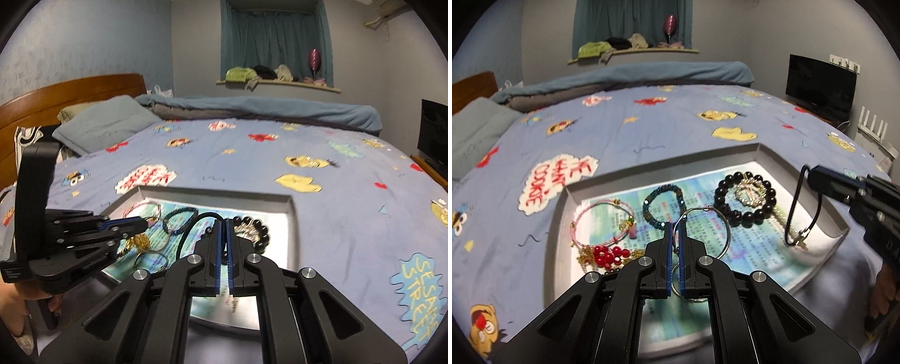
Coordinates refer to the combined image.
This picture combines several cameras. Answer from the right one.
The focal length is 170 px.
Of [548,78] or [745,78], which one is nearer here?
[745,78]

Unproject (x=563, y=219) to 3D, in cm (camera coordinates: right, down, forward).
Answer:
(-12.9, 4.0, 16.5)

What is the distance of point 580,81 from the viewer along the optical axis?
2.460 ft

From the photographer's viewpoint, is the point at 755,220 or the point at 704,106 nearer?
the point at 755,220

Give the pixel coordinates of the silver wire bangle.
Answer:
(701, 229)

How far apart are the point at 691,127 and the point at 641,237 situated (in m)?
0.293

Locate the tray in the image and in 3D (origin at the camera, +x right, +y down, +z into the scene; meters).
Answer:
(772, 155), at (0.146, -0.044, 0.229)

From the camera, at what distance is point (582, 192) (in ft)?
0.657

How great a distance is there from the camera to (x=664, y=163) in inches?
8.63

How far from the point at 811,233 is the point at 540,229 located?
0.335 meters

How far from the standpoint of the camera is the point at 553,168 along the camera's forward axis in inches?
10.24

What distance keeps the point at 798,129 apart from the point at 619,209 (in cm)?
53.6

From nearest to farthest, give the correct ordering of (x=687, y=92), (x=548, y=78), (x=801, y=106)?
(x=687, y=92) → (x=801, y=106) → (x=548, y=78)

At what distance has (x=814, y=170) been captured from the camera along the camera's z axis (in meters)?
0.102

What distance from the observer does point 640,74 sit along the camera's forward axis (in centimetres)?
85.8

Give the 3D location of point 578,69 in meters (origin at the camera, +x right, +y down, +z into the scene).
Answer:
(-1.161, -1.371, 1.461)

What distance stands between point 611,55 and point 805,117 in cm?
205.2

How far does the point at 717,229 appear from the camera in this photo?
0.174 metres

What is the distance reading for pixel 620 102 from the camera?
23.69 inches
